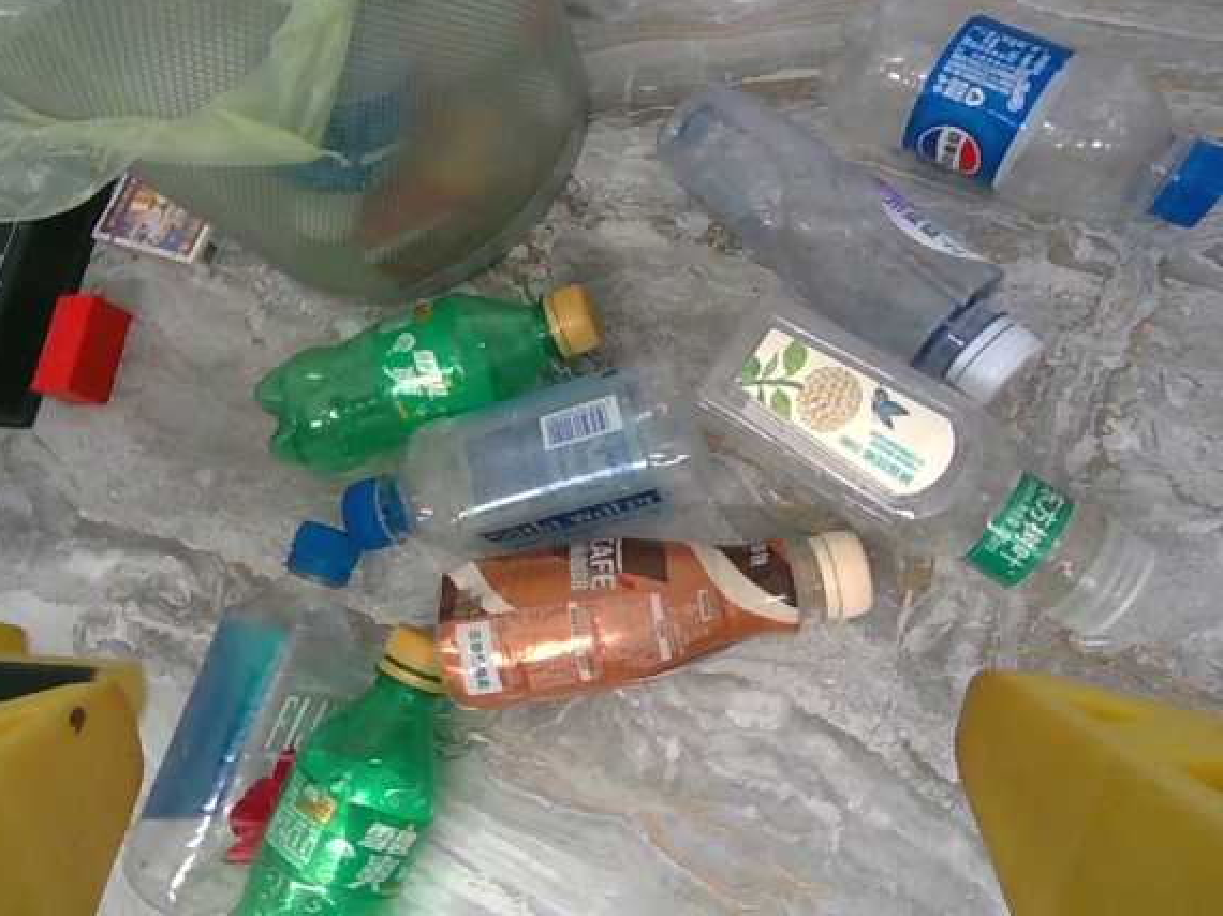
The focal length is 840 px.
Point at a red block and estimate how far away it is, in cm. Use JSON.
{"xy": [78, 348], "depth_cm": 47.9}
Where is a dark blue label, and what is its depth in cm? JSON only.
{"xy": [1009, 110], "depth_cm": 32.4}
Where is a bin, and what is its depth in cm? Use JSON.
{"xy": [389, 123], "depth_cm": 31.8}
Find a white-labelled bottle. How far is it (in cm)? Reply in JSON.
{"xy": [846, 412], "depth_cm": 29.9}
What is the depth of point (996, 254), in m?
0.360
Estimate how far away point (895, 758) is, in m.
0.311
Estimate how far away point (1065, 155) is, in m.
0.325
